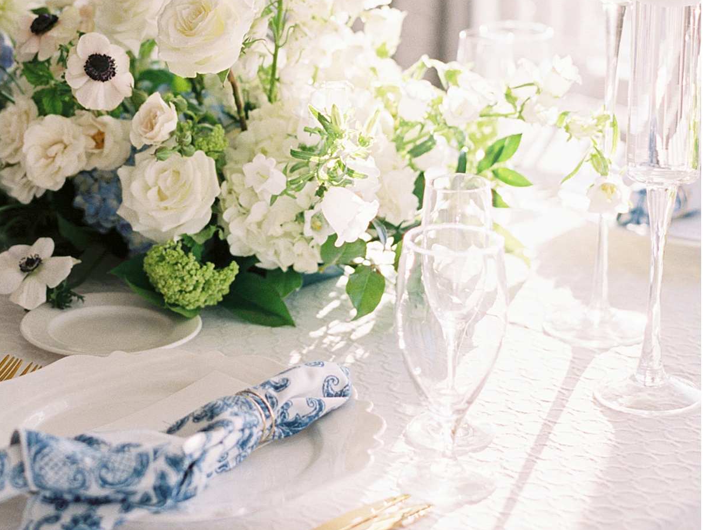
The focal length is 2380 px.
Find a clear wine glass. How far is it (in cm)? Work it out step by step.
Position in the image: (452, 342)
Edge pixels: (446, 508), (452, 224)
Size in pixels = √((452 − 446)² + (508 − 224)²) = 284 px
Real size ≈ 18.0 cm
Depth = focal length × real size ÷ size in pixels = 2380 × 18.0 ÷ 284 = 150.8 cm
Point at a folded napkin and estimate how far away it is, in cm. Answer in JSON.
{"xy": [133, 465], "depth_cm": 149.1}
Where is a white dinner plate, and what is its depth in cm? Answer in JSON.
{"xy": [152, 384], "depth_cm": 169.6}
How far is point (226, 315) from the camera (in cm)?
187.6
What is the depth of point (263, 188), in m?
1.78
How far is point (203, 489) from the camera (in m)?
1.53
